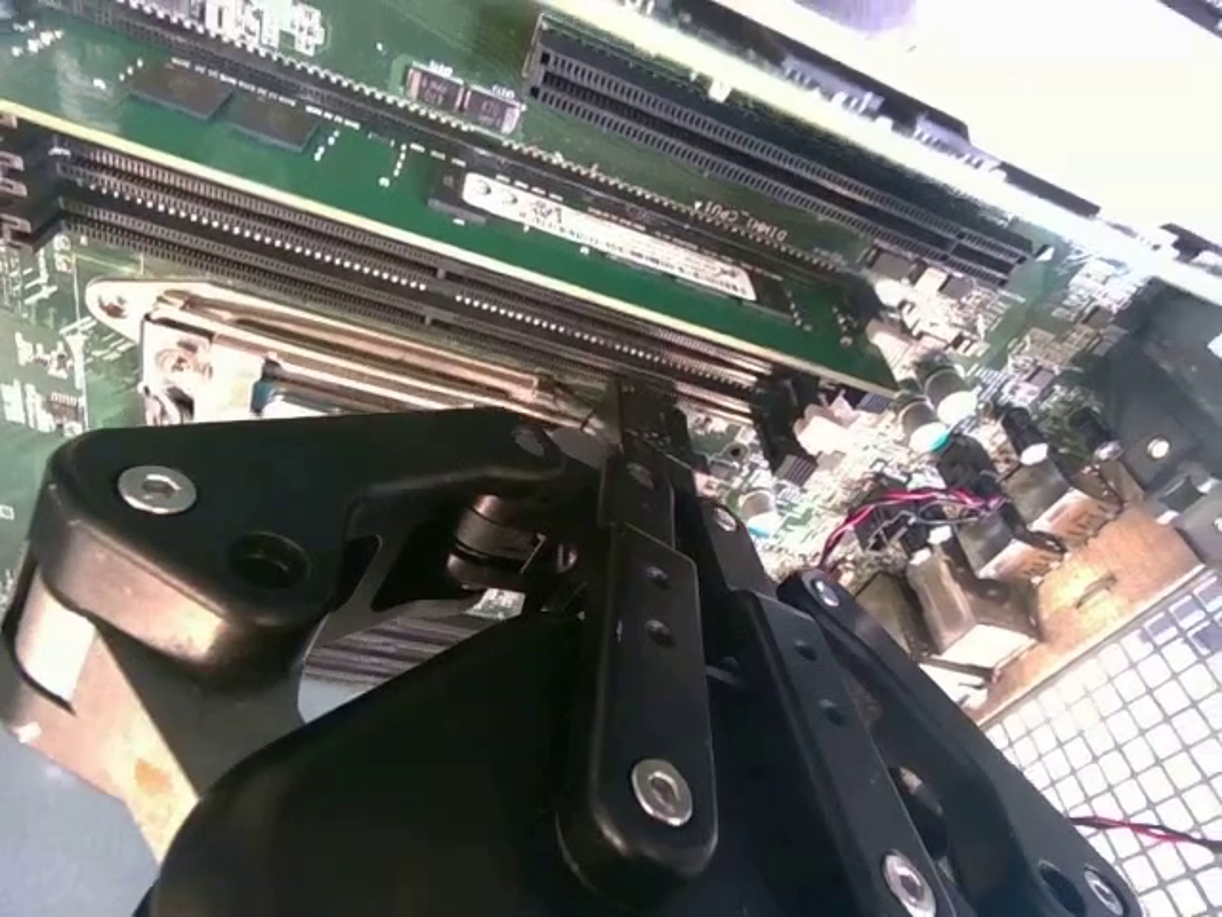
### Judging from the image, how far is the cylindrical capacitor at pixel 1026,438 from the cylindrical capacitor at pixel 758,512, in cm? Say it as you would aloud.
six centimetres

